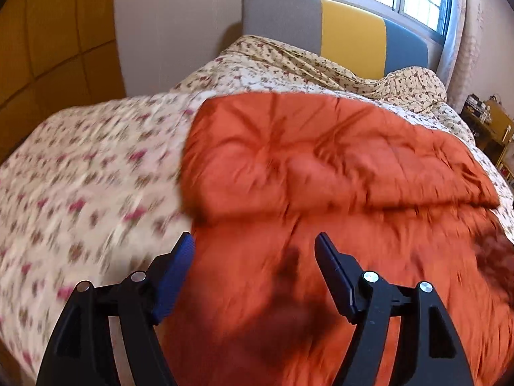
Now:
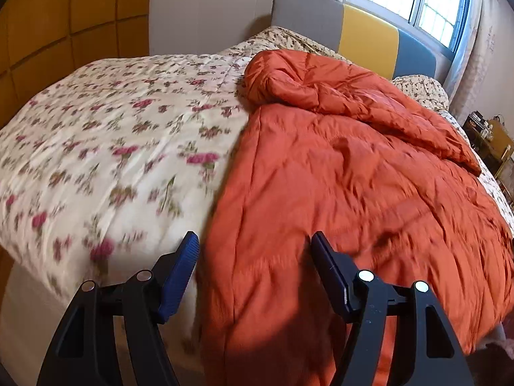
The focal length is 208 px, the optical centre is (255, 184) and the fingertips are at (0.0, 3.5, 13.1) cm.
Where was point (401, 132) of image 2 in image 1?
[412, 207]
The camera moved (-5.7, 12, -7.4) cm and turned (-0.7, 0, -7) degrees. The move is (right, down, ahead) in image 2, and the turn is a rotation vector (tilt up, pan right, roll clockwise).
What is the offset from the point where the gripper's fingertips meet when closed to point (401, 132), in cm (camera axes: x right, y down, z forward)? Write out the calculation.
Match in image 1: (412, 207)
Lens distortion: too large to triangulate
Depth by eye: about 24.5 cm
Right of the camera: about 21.8 cm
Down from the camera: about -7.6 cm
From the fingertips = (right, down, depth) - fingertips = (21.8, -7.6, 24.5) - (0.0, 3.5, 13.1) = (21.8, -11.1, 11.4) cm
Is that point where the fingertips would close? no
